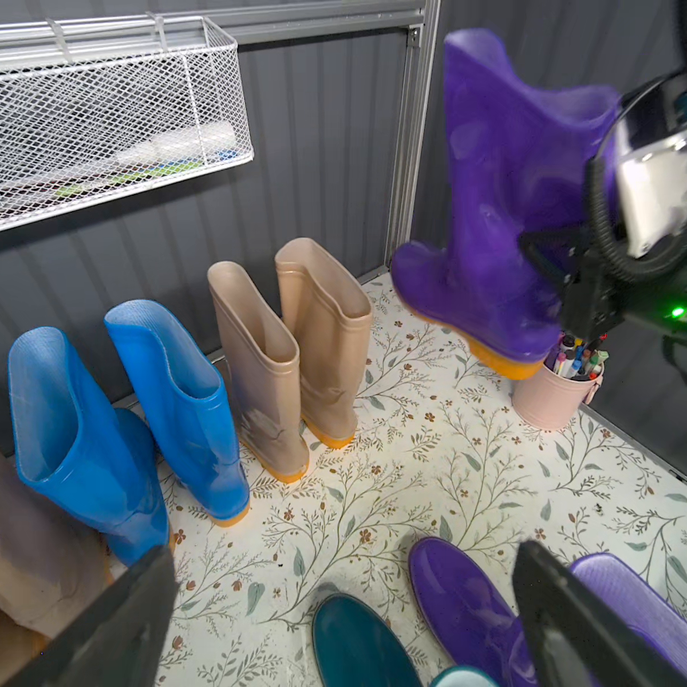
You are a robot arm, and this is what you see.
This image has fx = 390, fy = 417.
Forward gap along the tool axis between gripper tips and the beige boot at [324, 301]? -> 33.1 cm
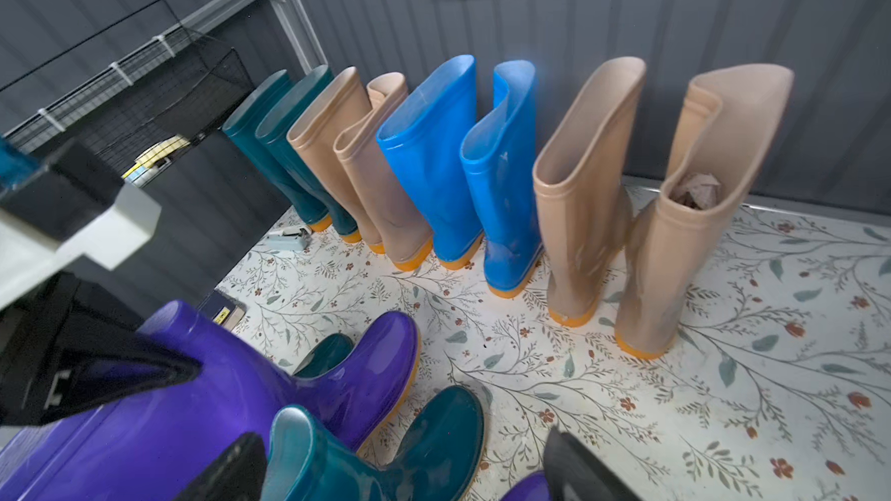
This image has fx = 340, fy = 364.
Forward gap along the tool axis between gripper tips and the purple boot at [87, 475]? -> 7.2 cm
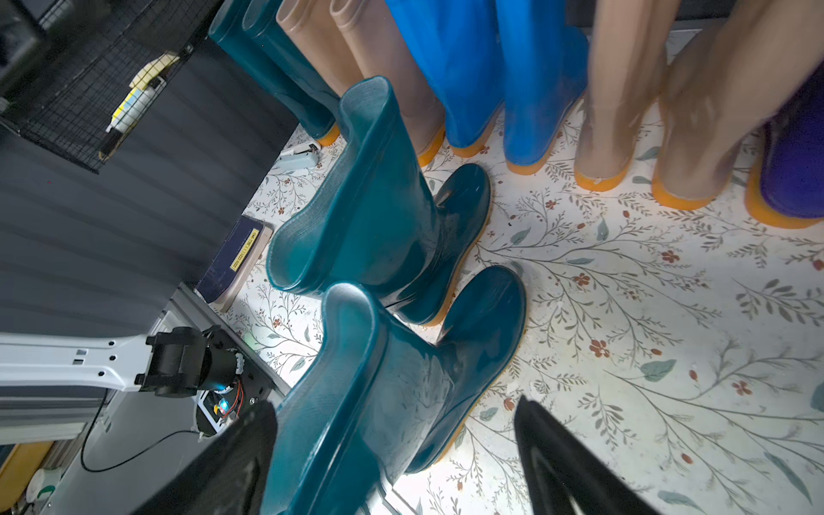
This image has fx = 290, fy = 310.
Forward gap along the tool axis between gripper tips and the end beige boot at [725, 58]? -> 19.3 cm
